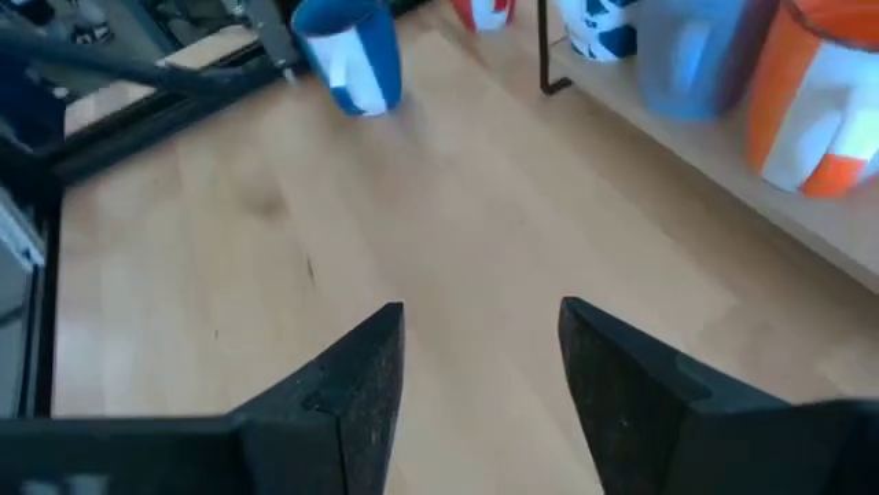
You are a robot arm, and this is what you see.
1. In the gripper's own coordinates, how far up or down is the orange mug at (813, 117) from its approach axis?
Should be 3.9 cm up.
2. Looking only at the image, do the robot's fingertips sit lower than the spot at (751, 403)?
No.
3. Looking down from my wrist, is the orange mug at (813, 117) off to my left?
no
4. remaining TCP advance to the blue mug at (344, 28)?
Roughly 35.7 cm ahead of the tips.
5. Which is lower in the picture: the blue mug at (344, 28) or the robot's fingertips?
The robot's fingertips are lower in the picture.
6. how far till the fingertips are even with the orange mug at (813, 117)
Still 12.4 cm.
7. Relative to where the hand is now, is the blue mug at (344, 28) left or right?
Easy: left.
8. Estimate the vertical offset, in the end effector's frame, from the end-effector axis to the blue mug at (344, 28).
Roughly 10.0 cm up.
